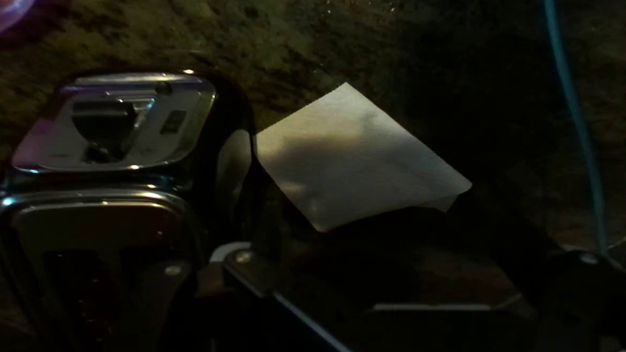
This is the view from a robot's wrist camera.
Estimate the distance between the camera and the whole napkin seen at (357, 159). Tell me briefly.
Maybe 43.8 cm.
Of point (160, 10) and point (575, 164), which has the smaller depth? Tell me briefly.
Point (160, 10) is nearer.
How far from the camera would you say point (537, 8) is? Tell me briefly.
Around 38.7 cm.
Which is farther from the spot the photo was taken from, point (201, 55) or point (584, 191)? Tell me briefly.
It's point (584, 191).
Tell me the distance from the viewpoint to point (488, 43). Tell me briefly.
It's 40.1 cm away.
What distance separates point (194, 104) from the camera? Tell me briefly.
Point (194, 104) sits about 31.8 cm away.
Measure the whole napkin seen at (357, 159) to point (537, 8), straight line. Tell me briefly.
I get 23.2 cm.
